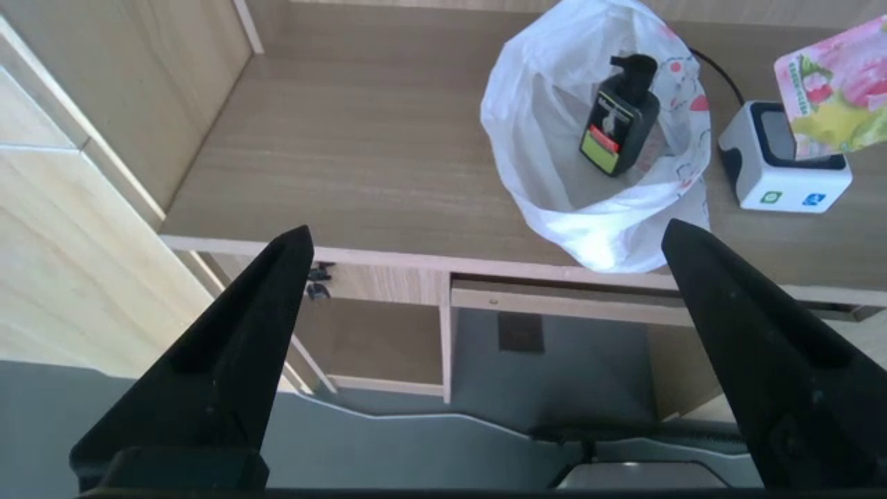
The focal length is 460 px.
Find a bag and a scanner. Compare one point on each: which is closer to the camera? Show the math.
Bag: pixel (609, 228), depth ≈ 39.3 cm
Scanner: pixel (776, 175), depth ≈ 44.9 cm
Depths: 39.3 < 44.9
Answer: bag
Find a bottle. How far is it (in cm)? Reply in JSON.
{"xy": [620, 118], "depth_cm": 45.2}
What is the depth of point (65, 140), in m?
0.370
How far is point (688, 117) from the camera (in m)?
0.466
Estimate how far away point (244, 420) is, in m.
0.089
